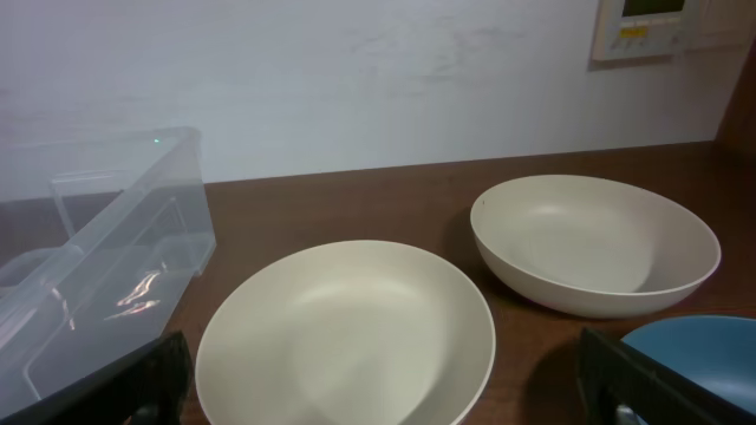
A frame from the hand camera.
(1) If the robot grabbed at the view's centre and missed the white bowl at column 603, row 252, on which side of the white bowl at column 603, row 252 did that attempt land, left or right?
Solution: Left
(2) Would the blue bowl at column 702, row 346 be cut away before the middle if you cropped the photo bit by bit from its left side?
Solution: No
